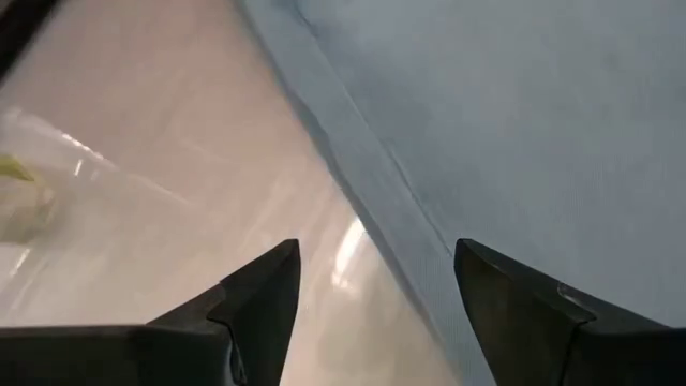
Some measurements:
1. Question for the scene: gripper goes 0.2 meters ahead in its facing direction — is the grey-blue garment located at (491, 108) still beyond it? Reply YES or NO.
NO
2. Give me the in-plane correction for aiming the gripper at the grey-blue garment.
0.069 meters right, 0.036 meters up
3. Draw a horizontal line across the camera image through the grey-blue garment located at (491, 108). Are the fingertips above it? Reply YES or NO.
NO
